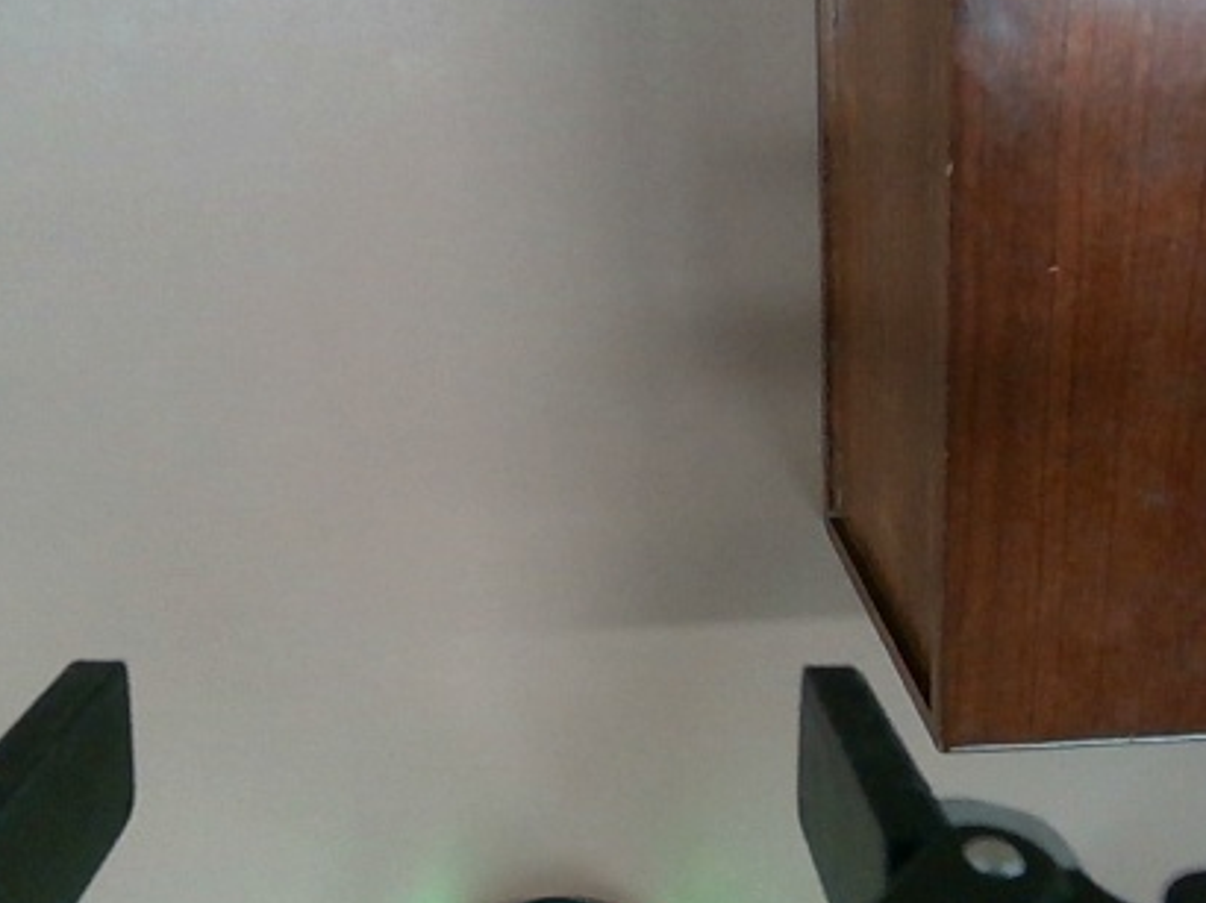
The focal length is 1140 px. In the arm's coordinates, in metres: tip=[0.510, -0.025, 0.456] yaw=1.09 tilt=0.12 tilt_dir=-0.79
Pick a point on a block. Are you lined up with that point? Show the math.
Block: at (1145, 48)
Where the gripper would land: (547, 238)
Offset right in the picture ≈ 0.209 m
Offset up in the picture ≈ 0.094 m
Picture right, in the arm's axes = (cos(yaw), sin(yaw)) = (cos(1.09), sin(1.09)) = (0.462, 0.887)
Picture up, in the arm's axes = (-sin(yaw), cos(yaw)) = (-0.887, 0.462)
Move = offset right × picture right + offset up × picture up = 0.209 × (0.462, 0.887) + 0.094 × (-0.887, 0.462) = (0.013, 0.229) m
Target = tip + move = (0.510, -0.025) + (0.013, 0.229) = (0.523, 0.204) m
Length of the move = √(0.013² + 0.229²) = 0.229 m
Lined up (within 0.02 m)? 0.229 ≥ 0.02, so no
